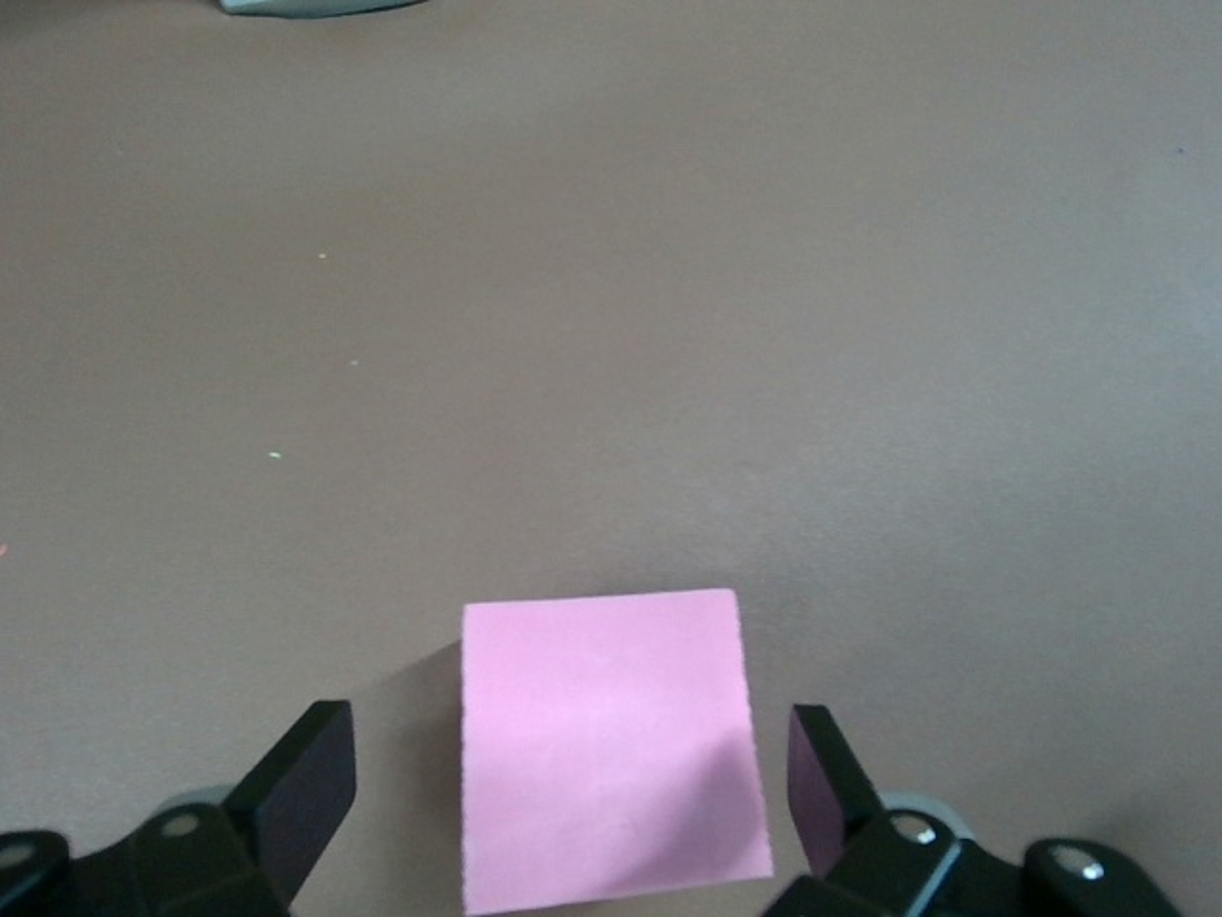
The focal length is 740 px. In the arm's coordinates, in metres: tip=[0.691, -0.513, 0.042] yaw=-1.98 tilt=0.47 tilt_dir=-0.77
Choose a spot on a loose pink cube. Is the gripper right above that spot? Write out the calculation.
Loose pink cube: at (608, 747)
Spot straight below the gripper: (570, 746)
Offset right in the picture ≈ 0.007 m
Offset up in the picture ≈ 0.000 m
Picture right, in the arm's axes = (cos(yaw), sin(yaw)) = (cos(-1.98), sin(-1.98)) = (-0.398, -0.917)
Picture up, in the arm's axes = (-sin(yaw), cos(yaw)) = (0.917, -0.398)
Move = offset right · picture right + offset up · picture up = 0.007 · (-0.398, -0.917) + 0.000 · (0.917, -0.398) = (-0.003, -0.006) m
Goal = tip + move = (0.691, -0.513) + (-0.003, -0.006) = (0.688, -0.519) m
Length of the move = √((-0.003)² + (-0.006)²) = 0.007 m
Lined up (within 0.02 m)? 0.007 < 0.02, so yes
